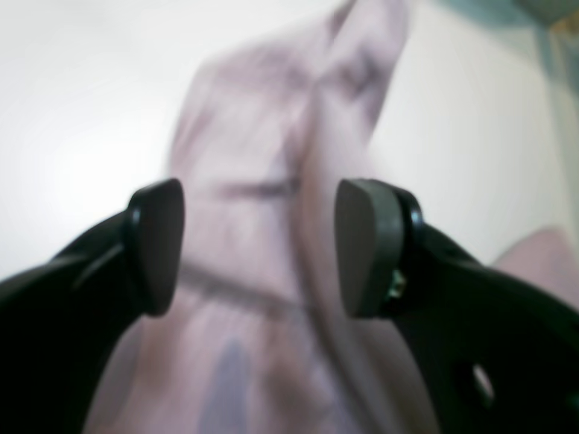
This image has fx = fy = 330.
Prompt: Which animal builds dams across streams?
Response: Beavers build dams across streams.

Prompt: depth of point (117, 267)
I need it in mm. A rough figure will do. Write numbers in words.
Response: Seventy-four millimetres.

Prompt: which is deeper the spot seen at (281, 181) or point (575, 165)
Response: Point (575, 165).

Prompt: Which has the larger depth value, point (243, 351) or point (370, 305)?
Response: Point (243, 351).

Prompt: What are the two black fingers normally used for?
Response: Gripping and picking things up.

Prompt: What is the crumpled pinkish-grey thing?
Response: It looks like a piece of soft, folded fabric.

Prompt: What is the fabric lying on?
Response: It is lying on a plain, whitish surface.

